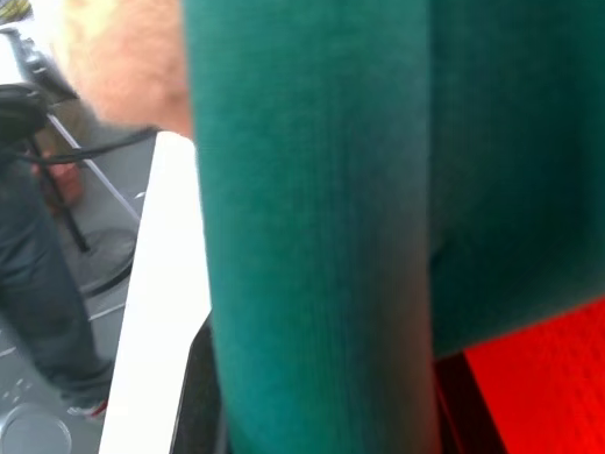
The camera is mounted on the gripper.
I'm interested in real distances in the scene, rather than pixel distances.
distance from the spot at (x=21, y=453) to the spot at (x=12, y=438) is roughly 0.6 inches
Along the camera's viewing axis, the spot at (x=500, y=331) is 2.6 inches out.
Straight-line distance, the spot at (x=285, y=228) to the spot at (x=512, y=321): 1.5 inches.
The camera sees the spot at (x=484, y=430) at a depth of 2.5 inches.
The estimated depth of the spot at (x=285, y=228) from the camera is 1.9 inches.
